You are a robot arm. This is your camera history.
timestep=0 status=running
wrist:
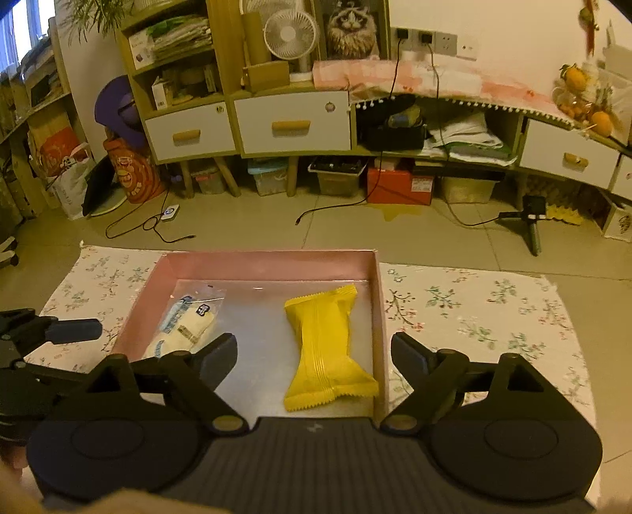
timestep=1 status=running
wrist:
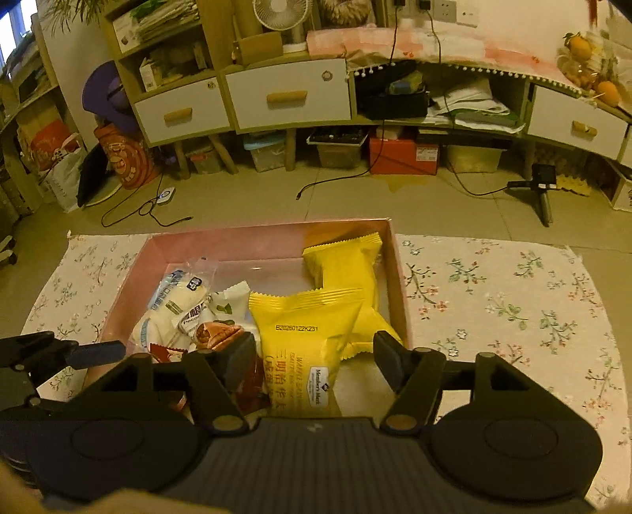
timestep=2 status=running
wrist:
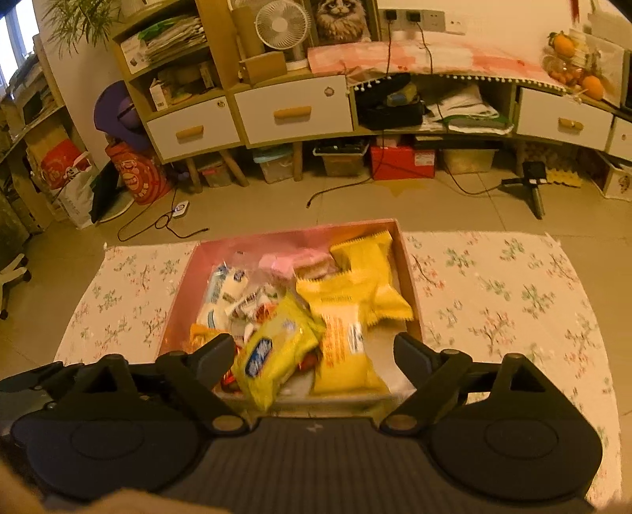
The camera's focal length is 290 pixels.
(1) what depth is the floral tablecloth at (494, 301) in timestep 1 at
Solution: around 23.5 centimeters
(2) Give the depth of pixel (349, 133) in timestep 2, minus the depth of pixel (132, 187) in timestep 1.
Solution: -26.8 centimeters
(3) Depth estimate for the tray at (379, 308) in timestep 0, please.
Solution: around 25.4 centimeters
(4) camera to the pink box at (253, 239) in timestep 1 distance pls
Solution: around 28.6 centimeters
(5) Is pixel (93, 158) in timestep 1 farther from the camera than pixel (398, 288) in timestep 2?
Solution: yes
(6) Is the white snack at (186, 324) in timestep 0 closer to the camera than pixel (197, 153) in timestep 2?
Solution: yes
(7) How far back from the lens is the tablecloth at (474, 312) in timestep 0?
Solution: around 28.5 centimeters
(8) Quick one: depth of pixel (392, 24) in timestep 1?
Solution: around 71.8 centimeters
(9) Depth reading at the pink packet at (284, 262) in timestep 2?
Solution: around 27.6 centimeters
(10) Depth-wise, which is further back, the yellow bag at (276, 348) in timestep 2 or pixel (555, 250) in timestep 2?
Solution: pixel (555, 250) in timestep 2
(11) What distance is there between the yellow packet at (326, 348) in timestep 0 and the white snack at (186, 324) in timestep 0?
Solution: around 15.2 centimeters
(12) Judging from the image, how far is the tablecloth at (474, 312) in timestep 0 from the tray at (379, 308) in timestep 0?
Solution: around 12.2 centimeters
